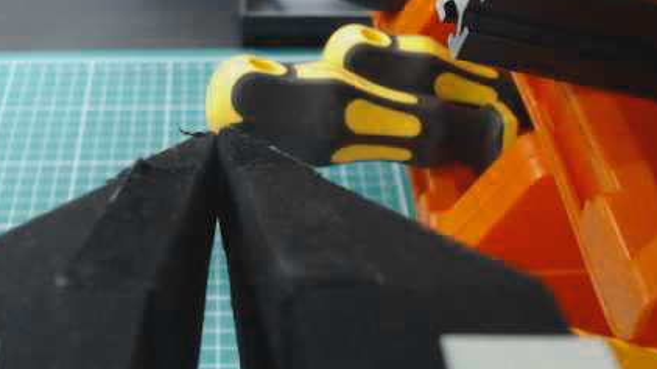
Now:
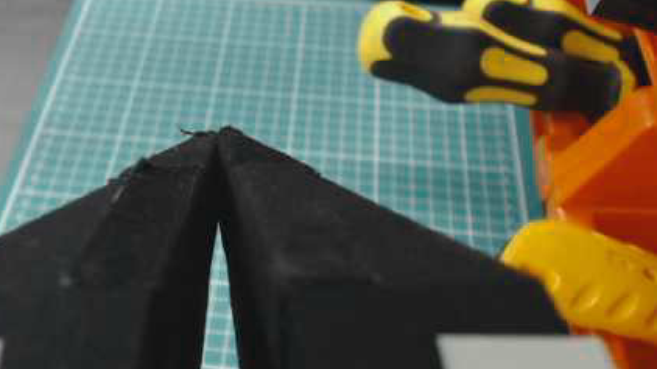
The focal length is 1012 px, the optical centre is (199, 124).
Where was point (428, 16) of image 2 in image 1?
[282, 69]
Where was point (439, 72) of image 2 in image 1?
[300, 132]
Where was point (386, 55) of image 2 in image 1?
[237, 117]
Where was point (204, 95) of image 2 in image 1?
[64, 171]
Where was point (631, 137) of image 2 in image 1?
[520, 192]
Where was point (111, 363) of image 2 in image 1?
on the gripper
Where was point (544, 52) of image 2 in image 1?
[414, 99]
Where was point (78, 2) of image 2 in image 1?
out of view
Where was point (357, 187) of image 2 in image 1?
hidden
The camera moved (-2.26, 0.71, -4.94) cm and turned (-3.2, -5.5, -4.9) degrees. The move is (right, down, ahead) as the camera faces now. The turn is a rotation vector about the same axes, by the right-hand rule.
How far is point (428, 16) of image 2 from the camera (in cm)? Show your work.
Match in image 1: (282, 69)
Lens distortion: small
Without the rotation = (282, 69) rotated by (3.2, 5.5, 4.9) degrees = (388, 23)
Parallax in x = 388 − 428 = -40 px
Pixels from centre = 388 − 199 = 189 px
Depth = (focal length × move right − pixels from centre × move ahead) ÷ parallax = (1012 × (-2.26) − 189 × (-4.94)) ÷ (-40) = (-2287.12 − (-933.66)) ÷ (-40) = -1353.46 ÷ (-40) = 33.8 cm
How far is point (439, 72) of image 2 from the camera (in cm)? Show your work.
Match in image 1: (300, 132)
Lens distortion: small
Without the rotation = (300, 132) rotated by (3.2, 5.5, 4.9) degrees = (401, 88)
Parallax in x = 401 − 439 = -38 px
Pixels from centre = 401 − 199 = 202 px
Depth = (focal length × move right − pixels from centre × move ahead) ÷ parallax = (1012 × (-2.26) − 202 × (-4.94)) ÷ (-38) = (-2287.12 − (-997.88)) ÷ (-38) = -1289.24 ÷ (-38) = 33.9 cm
